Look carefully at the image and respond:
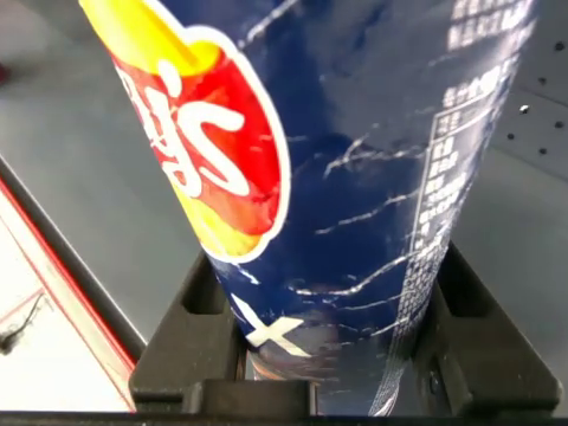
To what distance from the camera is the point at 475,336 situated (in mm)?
79

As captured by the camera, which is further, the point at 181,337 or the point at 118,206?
the point at 118,206

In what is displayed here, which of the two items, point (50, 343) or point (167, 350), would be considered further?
point (50, 343)

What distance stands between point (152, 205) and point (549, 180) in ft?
0.960

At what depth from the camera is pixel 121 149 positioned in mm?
331

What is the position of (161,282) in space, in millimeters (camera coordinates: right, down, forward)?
(-75, 43, 245)

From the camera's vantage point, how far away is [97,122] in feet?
1.171

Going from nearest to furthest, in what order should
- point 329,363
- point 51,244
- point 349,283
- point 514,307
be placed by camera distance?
1. point 349,283
2. point 329,363
3. point 514,307
4. point 51,244

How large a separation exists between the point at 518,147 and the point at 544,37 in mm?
81

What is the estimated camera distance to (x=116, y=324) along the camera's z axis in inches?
9.01

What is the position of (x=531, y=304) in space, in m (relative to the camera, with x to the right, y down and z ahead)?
(0.145, 0.054, 0.226)

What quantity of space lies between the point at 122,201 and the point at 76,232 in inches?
1.47

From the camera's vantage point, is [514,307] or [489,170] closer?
[514,307]

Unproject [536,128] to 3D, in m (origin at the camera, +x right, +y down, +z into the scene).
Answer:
(0.183, -0.061, 0.280)

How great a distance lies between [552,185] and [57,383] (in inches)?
47.69

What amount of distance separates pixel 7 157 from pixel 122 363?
0.730 feet

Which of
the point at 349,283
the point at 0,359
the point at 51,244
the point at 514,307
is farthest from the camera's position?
the point at 0,359

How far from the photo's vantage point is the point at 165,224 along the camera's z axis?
276 millimetres

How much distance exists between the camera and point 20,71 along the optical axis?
1.383 feet

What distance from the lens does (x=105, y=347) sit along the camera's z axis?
22.3 centimetres

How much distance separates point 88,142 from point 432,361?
0.335m

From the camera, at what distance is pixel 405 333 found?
0.085m

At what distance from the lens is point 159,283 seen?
244 millimetres
